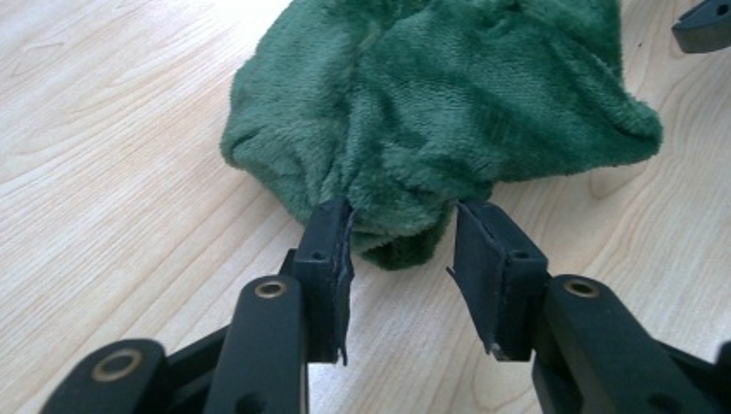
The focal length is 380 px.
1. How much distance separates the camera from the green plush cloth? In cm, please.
About 12.1 cm.
